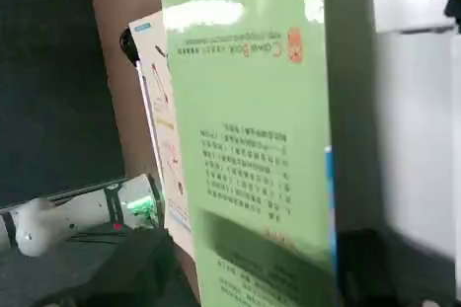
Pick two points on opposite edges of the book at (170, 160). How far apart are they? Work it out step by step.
True span ≈ 24.3 cm
Edge pixels: (145, 17), (186, 250)
Span in pixels = √((186 − 145)² + (250 − 17)²) = 237 px
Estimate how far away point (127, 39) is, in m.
0.43
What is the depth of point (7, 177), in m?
1.61
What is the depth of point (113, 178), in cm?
186.7
